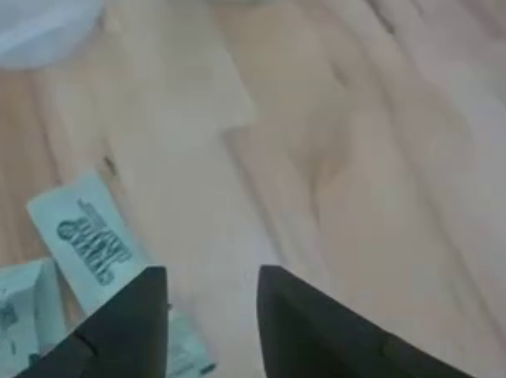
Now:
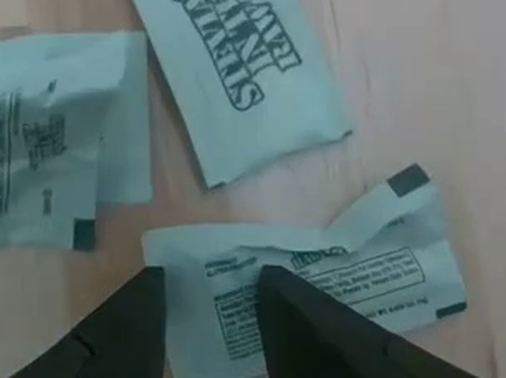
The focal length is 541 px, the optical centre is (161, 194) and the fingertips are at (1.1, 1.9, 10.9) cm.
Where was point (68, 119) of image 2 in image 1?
[15, 304]
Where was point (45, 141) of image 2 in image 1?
[6, 315]
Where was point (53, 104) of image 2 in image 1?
[6, 297]
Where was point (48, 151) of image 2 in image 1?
[9, 320]
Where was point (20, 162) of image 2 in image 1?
out of view
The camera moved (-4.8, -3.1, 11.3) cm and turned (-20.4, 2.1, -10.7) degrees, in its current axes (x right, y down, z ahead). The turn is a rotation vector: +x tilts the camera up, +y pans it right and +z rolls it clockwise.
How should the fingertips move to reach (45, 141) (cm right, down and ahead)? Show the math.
In image 1: (6, 315)
Lens distortion: small
With the camera's turn undone = (6, 315) rotated by (20.4, -2.1, 10.7) degrees = (-17, 88)
Parallax in x = -17 - 45 = -62 px
Pixels from centre = -17 - 161 = -178 px
Depth = (focal length · move right - pixels from centre · move ahead) / parallax = (541 · (-4.8) - (-178) · 11.3) / (-62) = (-2596.8 - (-2011.4)) / (-62) = -585.4 / (-62) = 9.4 cm
Right of the camera = (x - centre x) · depth / focal length = (45 - 161) · 9.4 / 541 = -2.0 cm
Down from the camera = (y - centre y) · depth / focal length = (141 - 194) · 9.4 / 541 = -0.9 cm
Offset = (right, down, depth) - fingertips = (-2.0, -0.9, 9.4) - (1.1, 1.9, 10.9) = (-3.1, -2.8, -1.5) cm
Would closing now pinch that exact spot? no
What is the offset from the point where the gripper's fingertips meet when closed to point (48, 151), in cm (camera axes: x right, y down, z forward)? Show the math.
In image 1: (9, 320)
Lens distortion: small
With the camera's turn undone = (9, 320) rotated by (20.4, -2.1, 10.7) degrees = (-14, 94)
Parallax in x = -14 - 48 = -62 px
Pixels from centre = -14 - 161 = -175 px
Depth = (focal length · move right - pixels from centre · move ahead) / parallax = (541 · (-4.8) - (-175) · 11.3) / (-62) = (-2596.8 - (-1977.5)) / (-62) = -619.3 / (-62) = 10.0 cm
Right of the camera = (x - centre x) · depth / focal length = (48 - 161) · 10.0 / 541 = -2.1 cm
Down from the camera = (y - centre y) · depth / focal length = (151 - 194) · 10.0 / 541 = -0.8 cm
Offset = (right, down, depth) - fingertips = (-2.1, -0.8, 10.0) - (1.1, 1.9, 10.9) = (-3.2, -2.7, -0.9) cm
Would closing now pinch that exact spot? no
